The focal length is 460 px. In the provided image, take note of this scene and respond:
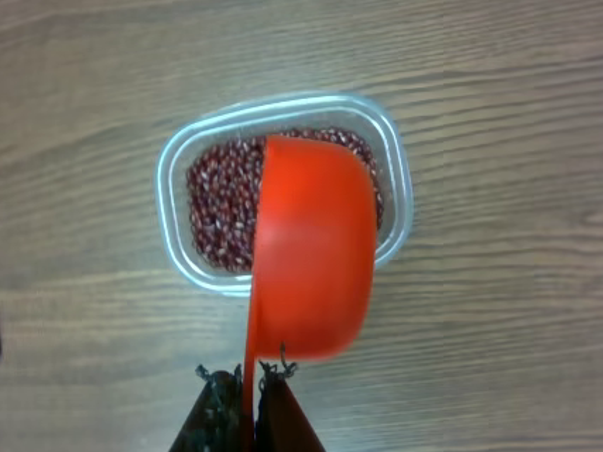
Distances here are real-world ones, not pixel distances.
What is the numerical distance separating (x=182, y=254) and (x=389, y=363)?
0.597ft

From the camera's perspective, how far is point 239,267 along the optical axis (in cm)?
30.4

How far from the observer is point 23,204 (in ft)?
1.190

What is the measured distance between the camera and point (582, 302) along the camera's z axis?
0.358m

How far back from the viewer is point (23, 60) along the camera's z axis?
362mm

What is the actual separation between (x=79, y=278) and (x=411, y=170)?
0.280 metres

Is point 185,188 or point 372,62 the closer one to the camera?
point 185,188

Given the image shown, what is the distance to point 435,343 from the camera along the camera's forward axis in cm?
36.0

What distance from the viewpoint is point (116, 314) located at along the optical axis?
14.27 inches

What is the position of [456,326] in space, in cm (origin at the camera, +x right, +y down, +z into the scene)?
(11.7, 7.7, 36.0)

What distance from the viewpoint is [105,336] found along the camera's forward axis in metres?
0.363

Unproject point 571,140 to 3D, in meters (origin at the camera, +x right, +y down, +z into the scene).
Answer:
(0.199, -0.063, 0.358)

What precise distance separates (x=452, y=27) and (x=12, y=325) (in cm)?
42.8

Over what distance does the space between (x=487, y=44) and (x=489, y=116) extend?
5.5cm

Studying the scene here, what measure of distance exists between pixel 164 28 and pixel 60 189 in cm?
15.7

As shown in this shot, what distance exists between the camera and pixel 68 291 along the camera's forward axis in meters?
0.363

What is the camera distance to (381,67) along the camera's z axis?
1.180 feet

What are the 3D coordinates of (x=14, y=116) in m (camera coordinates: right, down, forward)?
(-0.240, -0.092, 0.362)

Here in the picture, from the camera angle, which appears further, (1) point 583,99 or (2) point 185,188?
(1) point 583,99

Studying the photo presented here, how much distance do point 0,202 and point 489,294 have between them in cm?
40.1
